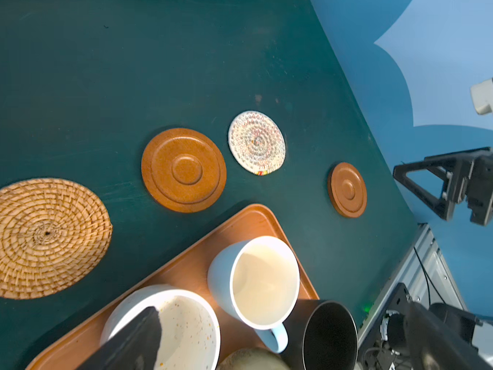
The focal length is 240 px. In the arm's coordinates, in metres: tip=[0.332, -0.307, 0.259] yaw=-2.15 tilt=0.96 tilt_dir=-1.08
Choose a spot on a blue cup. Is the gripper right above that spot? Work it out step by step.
Blue cup: at (254, 270)
Where the gripper would land: (179, 289)
Error right in the image ~ 0.102 m
Error up in the image ~ 0.012 m
Image right, in the arm's axes = (cos(yaw), sin(yaw)) = (cos(-2.15), sin(-2.15)) = (-0.547, -0.837)
Image up, in the arm's axes = (-sin(yaw), cos(yaw)) = (0.837, -0.547)
Move = error right * image right + error up * image up = 0.102 * (-0.547, -0.837) + 0.012 * (0.837, -0.547) = (-0.046, -0.092) m
Goal = tip + move = (0.332, -0.307) + (-0.046, -0.092) = (0.286, -0.399) m
Distance to move = sqrt((-0.046)**2 + (-0.092)**2) = 0.103 m
Lined up (within 0.02 m)? 0.103 >= 0.02, so no
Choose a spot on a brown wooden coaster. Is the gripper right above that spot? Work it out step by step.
Brown wooden coaster: at (183, 165)
Where the gripper would land: (179, 289)
Error right in the image ~ 0.007 m
Error up in the image ~ 0.135 m
Image right, in the arm's axes = (cos(yaw), sin(yaw)) = (cos(-2.15), sin(-2.15)) = (-0.547, -0.837)
Image up, in the arm's axes = (-sin(yaw), cos(yaw)) = (0.837, -0.547)
Move = error right * image right + error up * image up = 0.007 * (-0.547, -0.837) + 0.135 * (0.837, -0.547) = (0.109, -0.080) m
Goal = tip + move = (0.332, -0.307) + (0.109, -0.080) = (0.441, -0.387) m
Distance to move = sqrt(0.109**2 + (-0.080)**2) = 0.135 m
Lined up (within 0.02 m)? 0.135 >= 0.02, so no
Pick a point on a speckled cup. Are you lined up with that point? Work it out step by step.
Speckled cup: at (188, 349)
Where the gripper would land: (179, 289)
Error right in the image ~ 0.030 m
Error up in the image ~ -0.059 m
Image right, in the arm's axes = (cos(yaw), sin(yaw)) = (cos(-2.15), sin(-2.15)) = (-0.547, -0.837)
Image up, in the arm's axes = (-sin(yaw), cos(yaw)) = (0.837, -0.547)
Move = error right * image right + error up * image up = 0.030 * (-0.547, -0.837) + (-0.059) * (0.837, -0.547) = (-0.066, 0.007) m
Goal = tip + move = (0.332, -0.307) + (-0.066, 0.007) = (0.266, -0.300) m
Distance to move = sqrt((-0.066)**2 + 0.007**2) = 0.066 m
Lined up (within 0.02 m)? 0.066 >= 0.02, so no
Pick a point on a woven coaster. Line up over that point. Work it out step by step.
Woven coaster: at (256, 140)
Where the gripper would land: (179, 289)
Error right in the image ~ 0.115 m
Error up in the image ~ 0.199 m
Image right, in the arm's axes = (cos(yaw), sin(yaw)) = (cos(-2.15), sin(-2.15)) = (-0.547, -0.837)
Image up, in the arm's axes = (-sin(yaw), cos(yaw)) = (0.837, -0.547)
Move = error right * image right + error up * image up = 0.115 * (-0.547, -0.837) + 0.199 * (0.837, -0.547) = (0.104, -0.205) m
Goal = tip + move = (0.332, -0.307) + (0.104, -0.205) = (0.436, -0.512) m
Distance to move = sqrt(0.104**2 + (-0.205)**2) = 0.230 m
Lined up before moving (within 0.02 m)? 0.230 >= 0.02, so no
